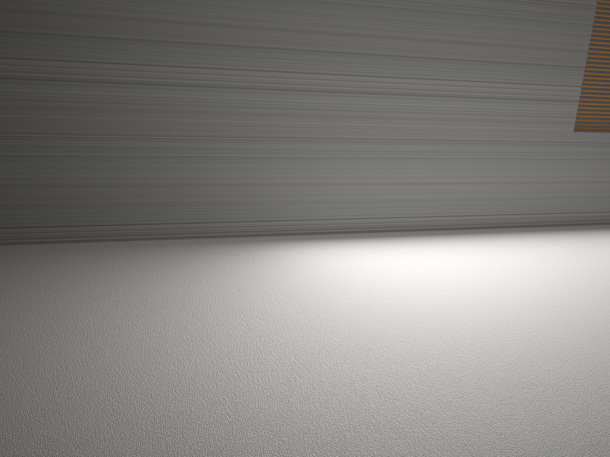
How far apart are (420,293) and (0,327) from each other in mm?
1781

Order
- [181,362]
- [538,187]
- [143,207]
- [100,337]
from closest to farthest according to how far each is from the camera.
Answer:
[181,362] < [100,337] < [143,207] < [538,187]

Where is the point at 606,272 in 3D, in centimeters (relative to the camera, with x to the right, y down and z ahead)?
(165, 24, 296)

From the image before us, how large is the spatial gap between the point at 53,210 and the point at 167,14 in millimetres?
1188

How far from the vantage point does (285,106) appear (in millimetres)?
2964

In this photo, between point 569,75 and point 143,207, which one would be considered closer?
point 143,207

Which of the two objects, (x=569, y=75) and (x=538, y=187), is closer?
(x=569, y=75)

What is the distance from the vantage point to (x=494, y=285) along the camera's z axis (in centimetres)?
272

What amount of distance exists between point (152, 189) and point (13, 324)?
1.05 metres

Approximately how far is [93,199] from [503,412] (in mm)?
2213

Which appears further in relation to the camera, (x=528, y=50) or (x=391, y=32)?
(x=528, y=50)

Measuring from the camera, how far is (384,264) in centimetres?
289

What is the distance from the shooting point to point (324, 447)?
158cm

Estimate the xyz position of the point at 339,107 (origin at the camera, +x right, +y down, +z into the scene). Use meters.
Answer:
(0.20, -0.70, 3.05)

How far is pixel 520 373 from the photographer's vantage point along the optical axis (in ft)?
6.53

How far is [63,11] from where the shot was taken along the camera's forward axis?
253 centimetres

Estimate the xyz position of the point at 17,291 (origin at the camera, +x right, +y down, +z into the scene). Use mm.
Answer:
(-1245, 272, 2353)

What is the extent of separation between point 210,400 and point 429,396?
72cm

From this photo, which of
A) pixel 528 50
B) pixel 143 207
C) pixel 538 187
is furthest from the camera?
pixel 538 187

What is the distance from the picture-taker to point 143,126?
2804 mm

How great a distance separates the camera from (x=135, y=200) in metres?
2.93

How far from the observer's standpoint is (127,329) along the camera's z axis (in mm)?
2112

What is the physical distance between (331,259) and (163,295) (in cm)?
94
